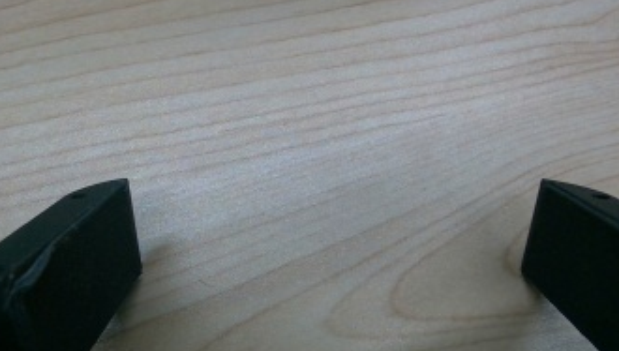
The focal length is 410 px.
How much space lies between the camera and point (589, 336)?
0.256 feet

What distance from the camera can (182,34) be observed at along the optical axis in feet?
0.493

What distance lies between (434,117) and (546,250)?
0.061 metres

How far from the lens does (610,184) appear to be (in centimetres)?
12.8

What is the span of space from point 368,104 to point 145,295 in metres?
0.091

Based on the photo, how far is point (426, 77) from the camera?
145mm

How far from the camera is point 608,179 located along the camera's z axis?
5.09 inches

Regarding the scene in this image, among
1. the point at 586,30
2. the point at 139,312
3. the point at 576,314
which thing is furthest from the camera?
the point at 586,30

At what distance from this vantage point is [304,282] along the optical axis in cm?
11.0

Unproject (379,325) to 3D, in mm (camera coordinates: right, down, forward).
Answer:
(18, 40, 106)

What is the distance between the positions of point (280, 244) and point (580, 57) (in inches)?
5.12

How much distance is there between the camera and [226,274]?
0.362ft

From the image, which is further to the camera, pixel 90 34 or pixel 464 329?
pixel 90 34

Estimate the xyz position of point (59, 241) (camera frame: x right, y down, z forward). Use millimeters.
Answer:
(-40, 11, 63)

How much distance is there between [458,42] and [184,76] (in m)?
0.100

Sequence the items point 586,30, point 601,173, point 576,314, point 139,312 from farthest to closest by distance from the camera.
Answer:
point 586,30 → point 601,173 → point 139,312 → point 576,314

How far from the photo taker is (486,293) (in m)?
0.111

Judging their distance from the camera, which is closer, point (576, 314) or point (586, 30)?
point (576, 314)

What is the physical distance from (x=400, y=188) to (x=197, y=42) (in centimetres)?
8.9

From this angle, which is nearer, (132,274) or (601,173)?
(132,274)

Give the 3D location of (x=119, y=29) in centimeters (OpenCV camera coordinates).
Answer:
(-7.1, -5.4, 15.1)

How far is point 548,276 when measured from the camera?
0.088 meters
